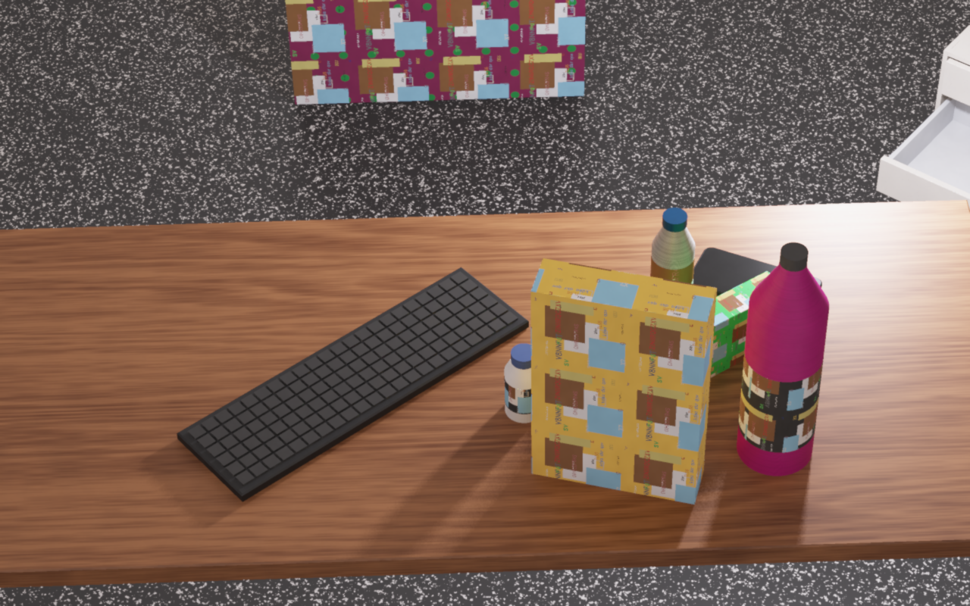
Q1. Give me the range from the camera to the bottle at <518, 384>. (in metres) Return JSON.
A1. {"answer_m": 2.70}

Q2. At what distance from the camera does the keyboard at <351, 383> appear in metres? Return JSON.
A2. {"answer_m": 2.78}

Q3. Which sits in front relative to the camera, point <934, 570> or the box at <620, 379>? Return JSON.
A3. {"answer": "box at <620, 379>"}

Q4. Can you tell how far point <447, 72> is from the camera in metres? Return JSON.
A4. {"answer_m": 4.57}

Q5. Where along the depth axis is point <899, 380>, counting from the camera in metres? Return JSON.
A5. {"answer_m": 2.79}

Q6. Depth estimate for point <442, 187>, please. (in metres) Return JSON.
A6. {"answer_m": 4.43}

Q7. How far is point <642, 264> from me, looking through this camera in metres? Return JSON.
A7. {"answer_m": 2.94}

